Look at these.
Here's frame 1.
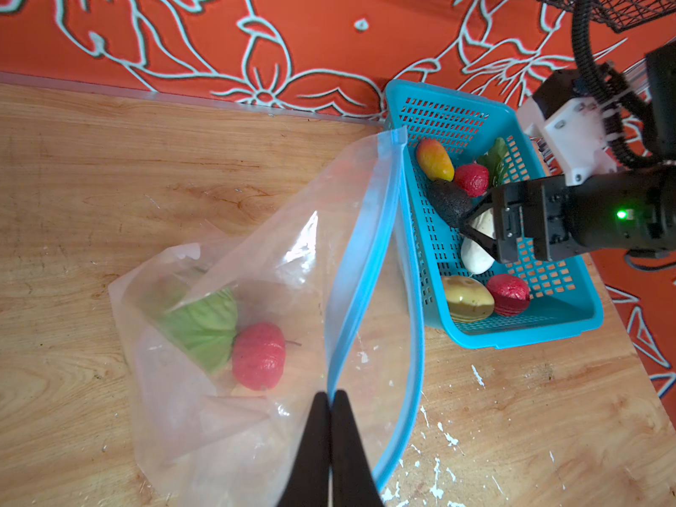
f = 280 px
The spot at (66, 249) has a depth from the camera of 0.294 meters.
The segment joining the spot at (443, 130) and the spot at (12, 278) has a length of 0.599 meters.
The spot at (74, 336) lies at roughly 0.274 meters from the camera.
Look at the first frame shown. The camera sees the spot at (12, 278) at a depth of 0.270 meters.
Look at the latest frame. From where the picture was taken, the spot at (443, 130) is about 0.498 meters away.
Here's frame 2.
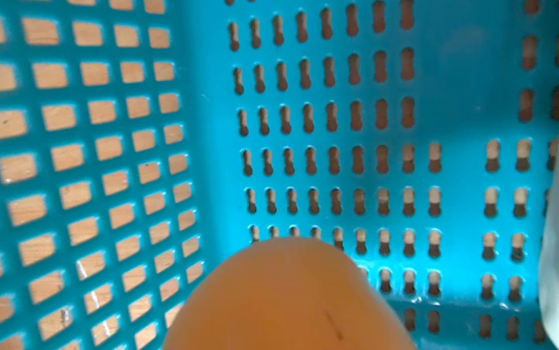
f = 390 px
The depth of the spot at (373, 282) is 0.154 meters.
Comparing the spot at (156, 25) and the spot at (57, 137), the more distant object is the spot at (156, 25).
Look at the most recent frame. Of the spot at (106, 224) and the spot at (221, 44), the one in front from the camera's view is the spot at (106, 224).
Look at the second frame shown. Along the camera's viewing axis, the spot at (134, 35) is 0.137 meters out.
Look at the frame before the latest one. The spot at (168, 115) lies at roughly 0.386 meters from the camera.
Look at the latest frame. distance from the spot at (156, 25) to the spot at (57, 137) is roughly 0.055 meters
